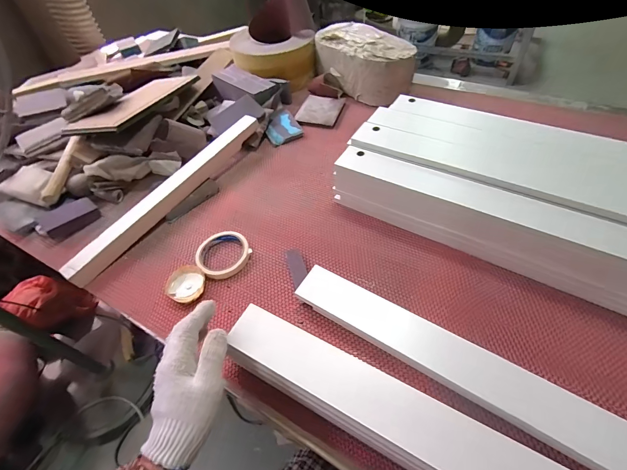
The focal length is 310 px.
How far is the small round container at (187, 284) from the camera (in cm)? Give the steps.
Opposite edges: (165, 285), (204, 285)
Real size ≈ 6.8 cm
Size in pixels = 204 - 165 = 39 px
Depth = focal length * real size / size in pixels = 310 * 6.8 / 39 = 54.1 cm
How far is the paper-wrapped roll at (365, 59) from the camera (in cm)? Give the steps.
Opposite edges: (317, 64), (416, 64)
Real size ≈ 26.5 cm
Size in pixels = 416 - 317 = 99 px
Depth = focal length * real size / size in pixels = 310 * 26.5 / 99 = 83.0 cm
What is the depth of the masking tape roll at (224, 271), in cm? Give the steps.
Opposite edges: (195, 255), (250, 255)
Real size ≈ 10.0 cm
Size in pixels = 250 - 195 = 55 px
Depth = focal length * real size / size in pixels = 310 * 10.0 / 55 = 56.4 cm
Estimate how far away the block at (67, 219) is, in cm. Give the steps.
Opposite edges: (38, 233), (96, 205)
Real size ≈ 13.3 cm
Size in pixels = sqrt((96 - 38)^2 + (233 - 205)^2) = 64 px
Depth = focal length * real size / size in pixels = 310 * 13.3 / 64 = 64.4 cm
